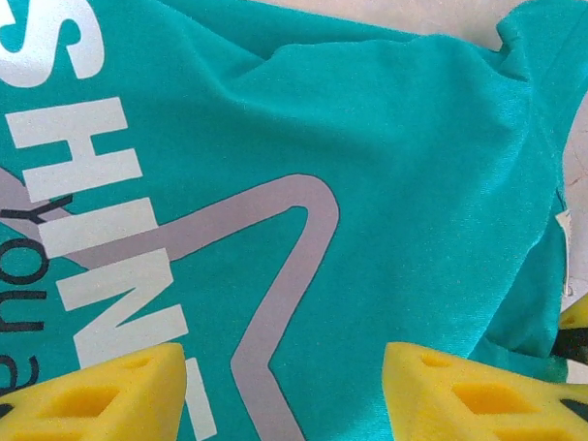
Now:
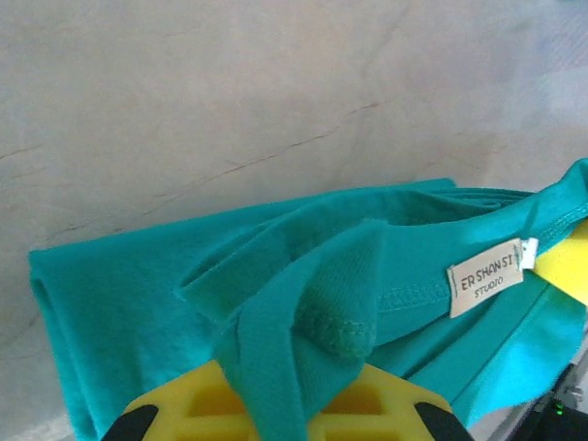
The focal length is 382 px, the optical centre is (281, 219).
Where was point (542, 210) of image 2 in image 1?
out of view
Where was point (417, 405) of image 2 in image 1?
on the gripper
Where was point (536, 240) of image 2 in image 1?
out of view
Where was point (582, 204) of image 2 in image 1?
out of view
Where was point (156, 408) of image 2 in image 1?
on the gripper
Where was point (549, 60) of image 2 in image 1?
out of view
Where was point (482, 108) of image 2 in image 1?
out of view
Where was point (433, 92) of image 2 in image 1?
out of view
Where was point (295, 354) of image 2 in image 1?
on the gripper
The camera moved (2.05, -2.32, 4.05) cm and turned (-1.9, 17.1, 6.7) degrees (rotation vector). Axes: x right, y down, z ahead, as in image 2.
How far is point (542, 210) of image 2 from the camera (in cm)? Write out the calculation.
Match in image 1: out of view, so can't triangulate
Estimated depth ~ 13.9 cm
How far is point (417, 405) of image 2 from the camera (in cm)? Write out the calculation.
Match in image 1: it moves with the camera, so can't triangulate
Estimated depth ~ 6.2 cm
